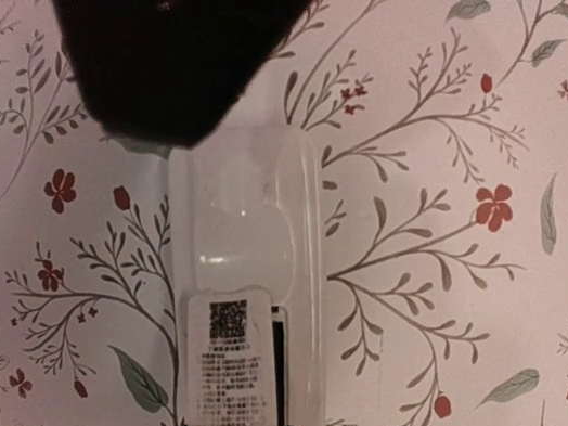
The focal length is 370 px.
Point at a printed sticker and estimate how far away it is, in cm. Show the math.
Location: (230, 379)
Opposite edges: (188, 396), (276, 391)
Apparent size = √((276 - 188)² + (396 - 391)²) = 88 px
Actual size ≈ 2.3 cm
Depth = focal length × actual size / apparent size = 370 × 2.3 / 88 = 9.7 cm
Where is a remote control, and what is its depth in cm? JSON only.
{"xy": [233, 401], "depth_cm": 9.1}
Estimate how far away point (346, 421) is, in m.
0.126
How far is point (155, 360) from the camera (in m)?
0.136
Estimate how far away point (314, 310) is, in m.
0.120
